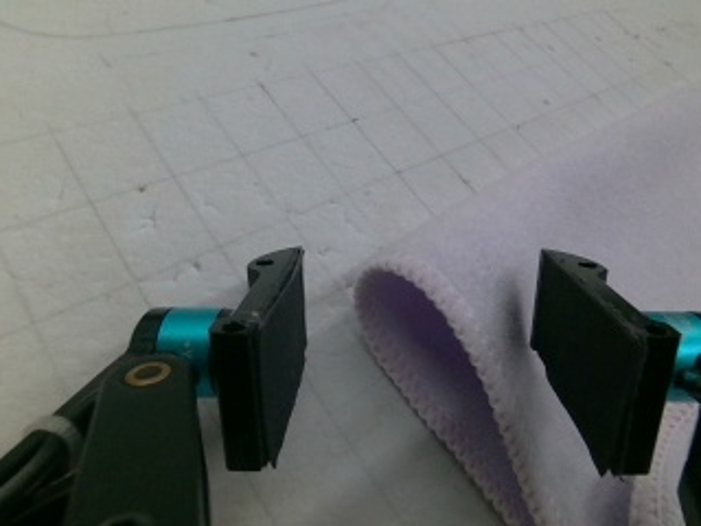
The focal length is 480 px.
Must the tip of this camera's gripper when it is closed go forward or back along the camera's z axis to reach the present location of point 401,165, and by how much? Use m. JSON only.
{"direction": "forward", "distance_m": 0.035}

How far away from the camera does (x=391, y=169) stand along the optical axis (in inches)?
5.74

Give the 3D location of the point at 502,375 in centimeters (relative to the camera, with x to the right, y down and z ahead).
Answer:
(2.7, 2.0, 8.4)

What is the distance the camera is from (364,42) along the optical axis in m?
0.18

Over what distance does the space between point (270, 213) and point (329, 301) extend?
0.03m

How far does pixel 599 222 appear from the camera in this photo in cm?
15.5

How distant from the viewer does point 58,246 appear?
10.6 cm

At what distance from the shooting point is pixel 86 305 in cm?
10.1

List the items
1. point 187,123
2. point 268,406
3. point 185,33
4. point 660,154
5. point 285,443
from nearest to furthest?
point 268,406, point 285,443, point 187,123, point 185,33, point 660,154

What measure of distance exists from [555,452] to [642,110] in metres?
0.18

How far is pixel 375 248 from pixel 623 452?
0.08 m

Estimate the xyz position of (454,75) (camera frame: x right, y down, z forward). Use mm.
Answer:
(41, -73, 182)

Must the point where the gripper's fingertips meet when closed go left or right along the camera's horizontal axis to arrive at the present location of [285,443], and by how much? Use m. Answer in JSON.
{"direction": "left", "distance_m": 0.028}

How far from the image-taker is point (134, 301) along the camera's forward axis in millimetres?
104

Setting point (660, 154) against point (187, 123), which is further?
point (660, 154)

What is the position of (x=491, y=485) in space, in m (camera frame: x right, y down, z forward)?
(0.027, 0.042, 0.089)

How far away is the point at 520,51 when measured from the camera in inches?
8.15

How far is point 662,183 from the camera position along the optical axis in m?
0.18

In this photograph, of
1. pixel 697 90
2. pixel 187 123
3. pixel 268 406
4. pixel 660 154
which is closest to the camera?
pixel 268 406

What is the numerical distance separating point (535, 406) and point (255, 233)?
0.249ft

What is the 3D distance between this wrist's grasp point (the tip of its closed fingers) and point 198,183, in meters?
0.06

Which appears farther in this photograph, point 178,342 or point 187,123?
point 187,123

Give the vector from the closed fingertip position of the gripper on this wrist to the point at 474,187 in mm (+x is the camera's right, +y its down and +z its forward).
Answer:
(25, -32, 39)

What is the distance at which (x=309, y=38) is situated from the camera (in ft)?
0.56

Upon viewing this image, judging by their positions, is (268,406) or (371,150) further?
(371,150)

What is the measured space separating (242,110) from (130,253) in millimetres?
57

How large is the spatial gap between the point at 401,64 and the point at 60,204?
124mm
